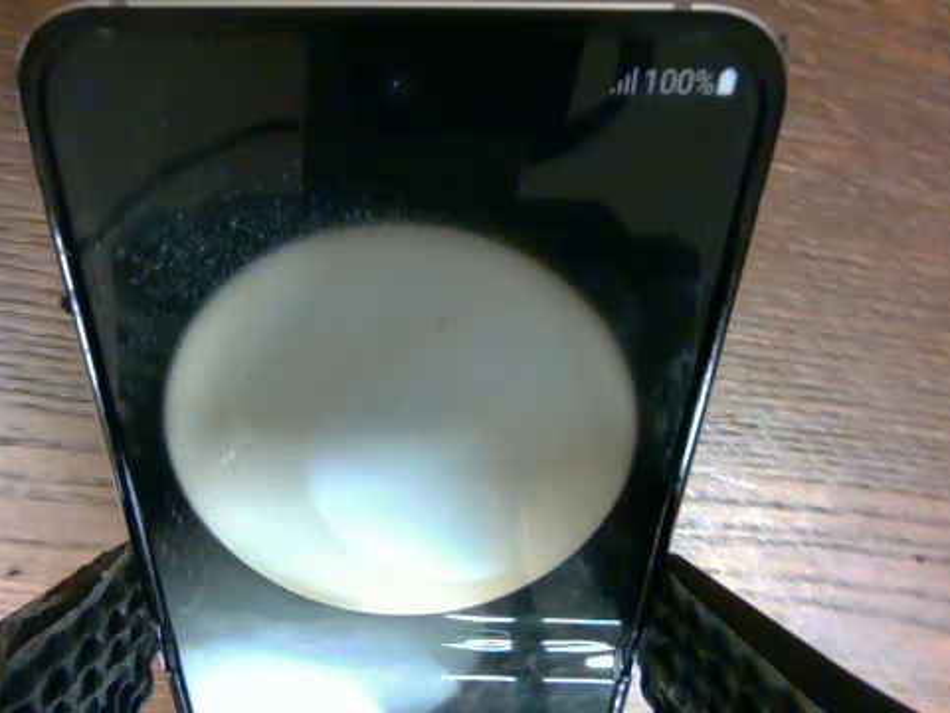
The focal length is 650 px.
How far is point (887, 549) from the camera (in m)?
0.123
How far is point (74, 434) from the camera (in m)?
0.105
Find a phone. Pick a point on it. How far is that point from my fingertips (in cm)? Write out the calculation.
Where the fingertips would meet: at (404, 585), depth ≈ 9.5 cm
Phone: at (553, 127), depth ≈ 6.2 cm
Ahead = object depth - fingertip depth = 6.2 - 9.5 = -3.3 cm
Right of the fingertips ≈ 1.5 cm
Down from the fingertips ≈ -5.6 cm
Distance = √(ahead² + right² + down²) = √((-3.3)² + 1.5² + (-5.6)²) = 6.7 cm
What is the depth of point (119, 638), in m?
0.080
